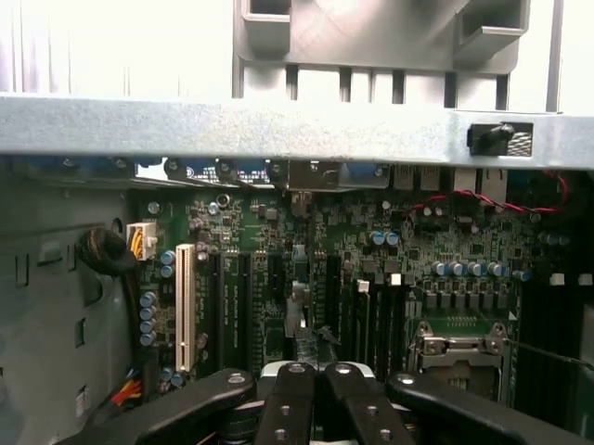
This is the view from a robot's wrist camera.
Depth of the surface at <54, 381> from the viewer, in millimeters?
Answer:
about 177 mm
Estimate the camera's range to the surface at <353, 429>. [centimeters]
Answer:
about 7.8 cm
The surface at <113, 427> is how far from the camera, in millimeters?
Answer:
about 77 mm
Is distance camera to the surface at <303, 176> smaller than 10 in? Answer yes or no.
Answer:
yes
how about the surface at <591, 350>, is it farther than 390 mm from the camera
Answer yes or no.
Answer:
no
